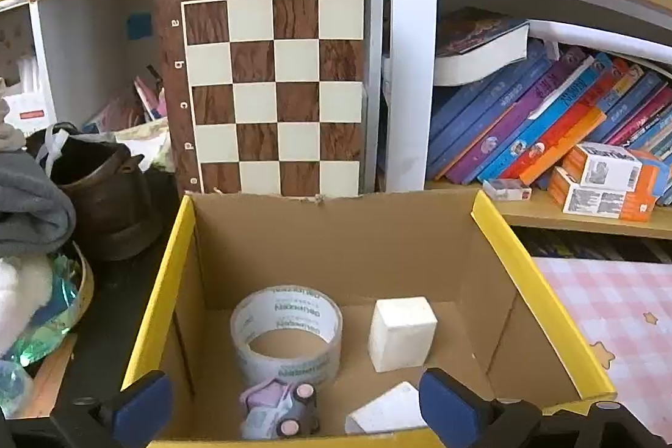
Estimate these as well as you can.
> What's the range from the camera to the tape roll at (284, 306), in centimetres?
37.2 centimetres
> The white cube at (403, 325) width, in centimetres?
4.9 centimetres
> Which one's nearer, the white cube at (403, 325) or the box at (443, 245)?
the white cube
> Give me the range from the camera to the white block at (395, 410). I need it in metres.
0.284 metres
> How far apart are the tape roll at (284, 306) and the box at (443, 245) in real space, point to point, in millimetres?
144 millimetres
